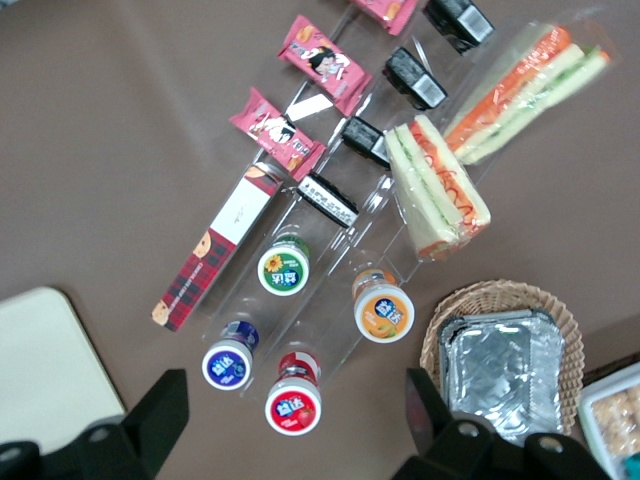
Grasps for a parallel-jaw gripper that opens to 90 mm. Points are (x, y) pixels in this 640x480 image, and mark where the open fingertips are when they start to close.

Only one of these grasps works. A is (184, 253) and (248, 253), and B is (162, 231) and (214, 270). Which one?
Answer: A

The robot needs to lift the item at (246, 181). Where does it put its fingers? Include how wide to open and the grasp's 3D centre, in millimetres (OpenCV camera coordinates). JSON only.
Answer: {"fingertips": [[199, 233], [240, 261]], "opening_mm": 63, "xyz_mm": [-135, 9, 502]}

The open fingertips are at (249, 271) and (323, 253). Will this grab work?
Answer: Yes

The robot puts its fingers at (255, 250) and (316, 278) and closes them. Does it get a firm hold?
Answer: Yes

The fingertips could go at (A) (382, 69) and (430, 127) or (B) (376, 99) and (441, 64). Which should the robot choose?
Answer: B

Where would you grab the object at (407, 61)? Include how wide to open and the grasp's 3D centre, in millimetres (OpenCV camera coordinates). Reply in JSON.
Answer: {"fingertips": [[386, 56], [437, 112]], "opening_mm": 86, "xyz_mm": [99, -176, 432]}

